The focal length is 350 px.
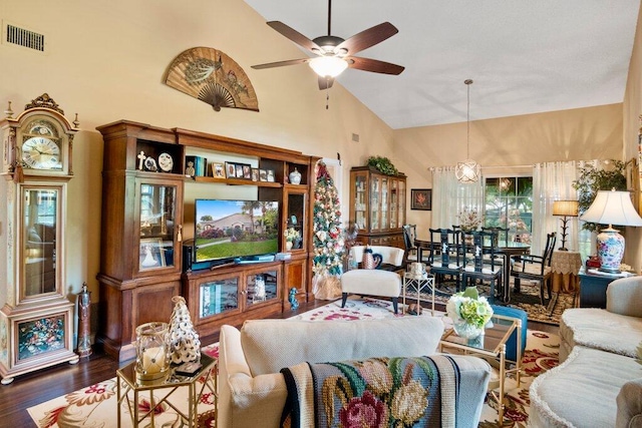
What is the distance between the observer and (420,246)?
18.7 feet

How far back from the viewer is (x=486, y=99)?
6.19m

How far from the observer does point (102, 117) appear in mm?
3400

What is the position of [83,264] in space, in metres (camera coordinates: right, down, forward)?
(-2.29, 0.48, 3.35)

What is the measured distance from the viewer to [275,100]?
5168mm

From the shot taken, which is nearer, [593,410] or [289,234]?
[593,410]

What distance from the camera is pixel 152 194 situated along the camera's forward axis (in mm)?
3385

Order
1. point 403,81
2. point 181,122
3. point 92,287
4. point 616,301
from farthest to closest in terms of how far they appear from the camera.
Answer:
point 403,81
point 181,122
point 92,287
point 616,301

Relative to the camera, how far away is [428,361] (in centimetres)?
125

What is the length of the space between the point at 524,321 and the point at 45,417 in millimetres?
3661

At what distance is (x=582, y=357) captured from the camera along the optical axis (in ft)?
6.95

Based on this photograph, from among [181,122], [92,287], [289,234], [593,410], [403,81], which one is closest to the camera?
[593,410]

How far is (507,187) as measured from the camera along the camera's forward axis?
6.89 metres

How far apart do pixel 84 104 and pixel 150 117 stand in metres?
0.62

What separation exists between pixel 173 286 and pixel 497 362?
308 cm

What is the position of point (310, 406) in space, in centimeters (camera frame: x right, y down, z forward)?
(-3, 62, 112)

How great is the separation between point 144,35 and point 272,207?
2.36m

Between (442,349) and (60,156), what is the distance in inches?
136

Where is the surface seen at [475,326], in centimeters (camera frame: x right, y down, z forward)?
(106, 77, 238)

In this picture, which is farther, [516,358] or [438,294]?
[438,294]

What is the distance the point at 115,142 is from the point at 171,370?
93.2 inches

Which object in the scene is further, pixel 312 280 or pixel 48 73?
pixel 312 280

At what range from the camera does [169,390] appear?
2.62m
